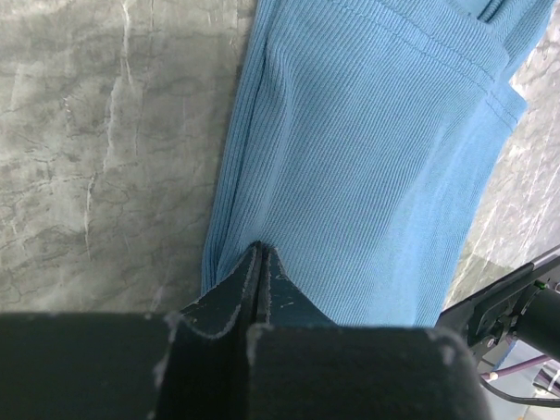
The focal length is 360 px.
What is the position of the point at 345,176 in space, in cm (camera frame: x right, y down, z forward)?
(2.7, -1.4, 14.9)

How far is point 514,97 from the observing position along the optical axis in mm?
206

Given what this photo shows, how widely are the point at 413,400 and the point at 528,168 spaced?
12.89 inches

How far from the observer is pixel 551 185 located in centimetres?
33.5

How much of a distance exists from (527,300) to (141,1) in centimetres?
41.6

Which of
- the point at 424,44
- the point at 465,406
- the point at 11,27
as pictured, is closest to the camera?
the point at 465,406

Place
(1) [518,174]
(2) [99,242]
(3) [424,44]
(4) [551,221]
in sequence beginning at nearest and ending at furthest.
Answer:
(2) [99,242], (3) [424,44], (1) [518,174], (4) [551,221]

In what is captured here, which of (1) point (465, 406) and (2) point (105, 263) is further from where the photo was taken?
(2) point (105, 263)

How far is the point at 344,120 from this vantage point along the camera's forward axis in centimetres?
13.8

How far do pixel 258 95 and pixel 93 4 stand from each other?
55 mm

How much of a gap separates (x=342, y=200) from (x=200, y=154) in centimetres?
6.2

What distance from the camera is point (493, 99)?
0.195 meters

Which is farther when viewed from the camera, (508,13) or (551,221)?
(551,221)

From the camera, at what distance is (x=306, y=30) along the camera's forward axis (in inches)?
4.74

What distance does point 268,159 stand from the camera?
13.0cm

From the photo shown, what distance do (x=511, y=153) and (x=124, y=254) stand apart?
0.269m

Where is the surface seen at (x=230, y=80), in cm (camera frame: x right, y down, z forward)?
(-1.7, -4.4, 12.2)

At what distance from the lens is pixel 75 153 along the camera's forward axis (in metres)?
0.103

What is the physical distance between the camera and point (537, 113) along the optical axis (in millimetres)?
265

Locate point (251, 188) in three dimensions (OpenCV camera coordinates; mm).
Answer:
(-10, -8, 132)

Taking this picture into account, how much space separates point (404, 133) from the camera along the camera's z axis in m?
0.155

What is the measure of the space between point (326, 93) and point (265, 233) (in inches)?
2.27

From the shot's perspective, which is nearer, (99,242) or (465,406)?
(465,406)
